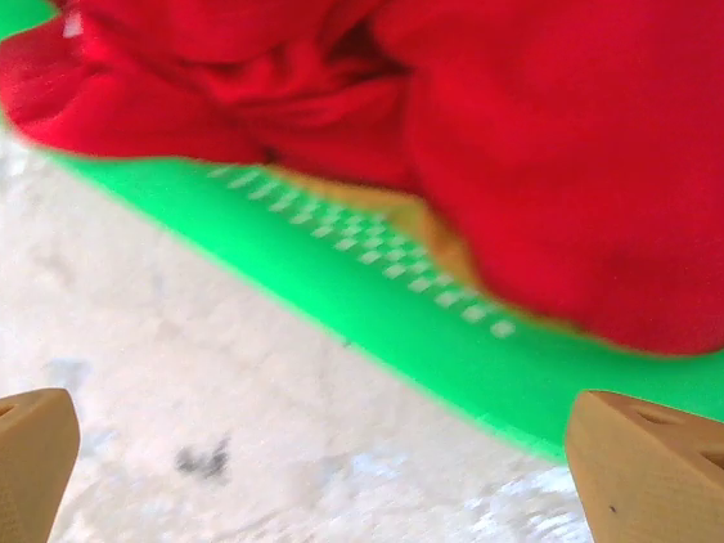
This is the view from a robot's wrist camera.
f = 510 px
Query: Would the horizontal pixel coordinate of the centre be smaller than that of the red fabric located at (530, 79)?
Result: Yes
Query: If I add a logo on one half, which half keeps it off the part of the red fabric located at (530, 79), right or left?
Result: Left
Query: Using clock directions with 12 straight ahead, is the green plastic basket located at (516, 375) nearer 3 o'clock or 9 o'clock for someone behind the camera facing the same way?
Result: 3 o'clock
